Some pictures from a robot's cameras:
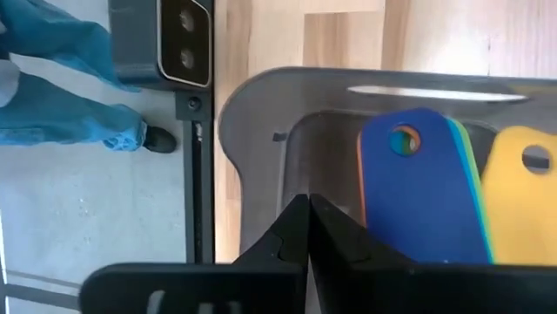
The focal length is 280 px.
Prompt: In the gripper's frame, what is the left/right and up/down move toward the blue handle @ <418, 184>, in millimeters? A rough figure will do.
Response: 34 mm right, 16 mm up

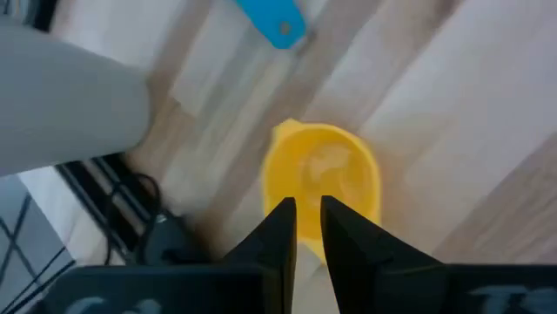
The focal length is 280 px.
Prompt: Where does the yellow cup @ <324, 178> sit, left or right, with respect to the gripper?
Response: Right

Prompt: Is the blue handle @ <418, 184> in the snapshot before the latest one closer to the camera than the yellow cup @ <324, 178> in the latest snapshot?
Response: Yes

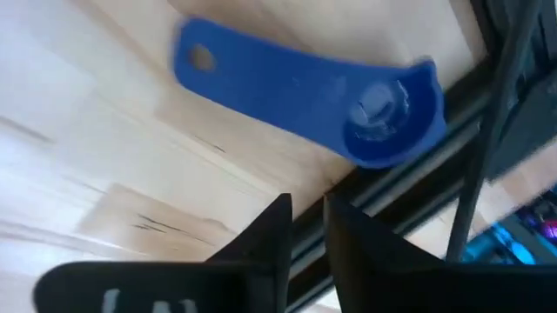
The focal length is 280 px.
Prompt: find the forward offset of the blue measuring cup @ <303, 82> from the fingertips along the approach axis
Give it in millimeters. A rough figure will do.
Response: 27 mm

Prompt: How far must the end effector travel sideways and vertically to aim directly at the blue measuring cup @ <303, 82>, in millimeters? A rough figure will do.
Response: 1 mm left, 44 mm up

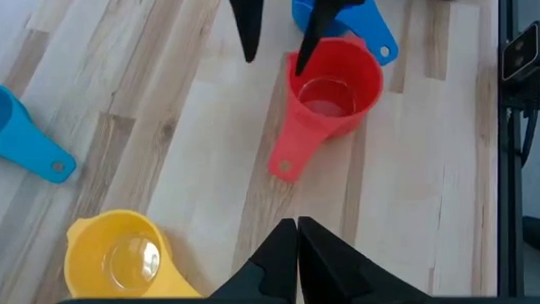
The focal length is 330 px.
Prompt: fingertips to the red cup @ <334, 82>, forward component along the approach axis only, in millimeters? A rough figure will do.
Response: 254 mm

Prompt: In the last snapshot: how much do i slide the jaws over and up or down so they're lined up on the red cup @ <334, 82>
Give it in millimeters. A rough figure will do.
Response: 59 mm right, 30 mm up

